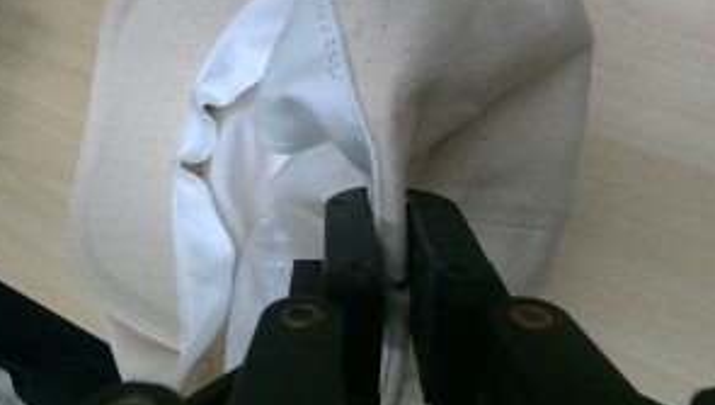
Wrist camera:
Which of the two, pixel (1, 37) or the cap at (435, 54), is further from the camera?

pixel (1, 37)

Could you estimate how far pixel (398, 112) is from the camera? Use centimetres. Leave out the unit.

10.2

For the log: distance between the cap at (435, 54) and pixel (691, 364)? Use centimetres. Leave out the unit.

18.6

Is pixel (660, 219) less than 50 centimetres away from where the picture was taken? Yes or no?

yes

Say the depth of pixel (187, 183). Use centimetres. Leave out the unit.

25.3

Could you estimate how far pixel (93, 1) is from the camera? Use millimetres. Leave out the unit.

288

